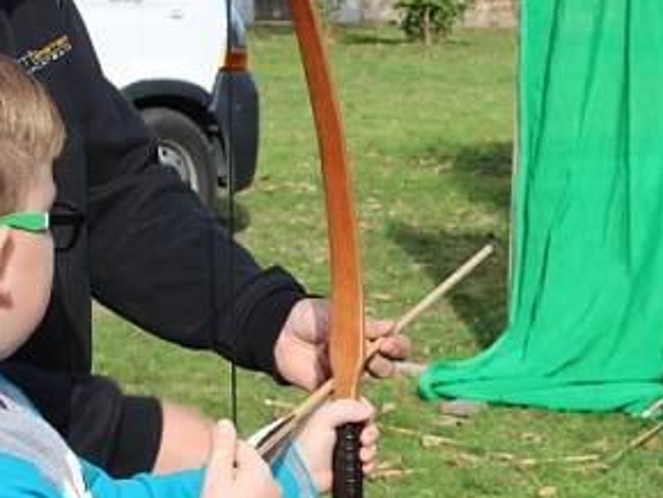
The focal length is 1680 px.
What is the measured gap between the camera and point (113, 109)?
2139 millimetres

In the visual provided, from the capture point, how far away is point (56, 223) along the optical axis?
1607 millimetres

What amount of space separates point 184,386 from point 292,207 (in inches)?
161

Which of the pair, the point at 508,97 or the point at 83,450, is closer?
the point at 83,450

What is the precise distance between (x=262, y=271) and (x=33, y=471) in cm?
83

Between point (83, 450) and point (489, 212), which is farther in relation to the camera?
point (489, 212)

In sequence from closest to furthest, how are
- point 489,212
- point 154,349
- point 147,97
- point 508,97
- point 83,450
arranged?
1. point 83,450
2. point 154,349
3. point 147,97
4. point 489,212
5. point 508,97

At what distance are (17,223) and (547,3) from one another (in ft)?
16.2

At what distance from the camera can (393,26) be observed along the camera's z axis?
27.8 meters

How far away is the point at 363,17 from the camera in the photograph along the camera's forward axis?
27.5m

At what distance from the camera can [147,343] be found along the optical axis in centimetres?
715

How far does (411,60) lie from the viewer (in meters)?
21.2

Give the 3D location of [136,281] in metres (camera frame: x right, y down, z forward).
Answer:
(-0.25, 0.04, 2.17)

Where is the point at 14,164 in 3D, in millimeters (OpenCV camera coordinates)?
(-267, -72, 1437)

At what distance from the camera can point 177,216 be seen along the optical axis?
7.18 feet

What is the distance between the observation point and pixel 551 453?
5.46 m

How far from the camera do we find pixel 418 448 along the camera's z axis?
217 inches

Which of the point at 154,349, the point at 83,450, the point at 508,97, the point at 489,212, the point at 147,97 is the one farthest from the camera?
the point at 508,97

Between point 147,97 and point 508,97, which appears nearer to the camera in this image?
point 147,97

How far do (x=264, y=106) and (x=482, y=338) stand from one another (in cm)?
922

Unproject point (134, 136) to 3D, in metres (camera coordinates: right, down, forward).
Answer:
(-0.25, -0.14, 2.18)

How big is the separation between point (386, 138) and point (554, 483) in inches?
330

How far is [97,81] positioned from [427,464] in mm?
3402
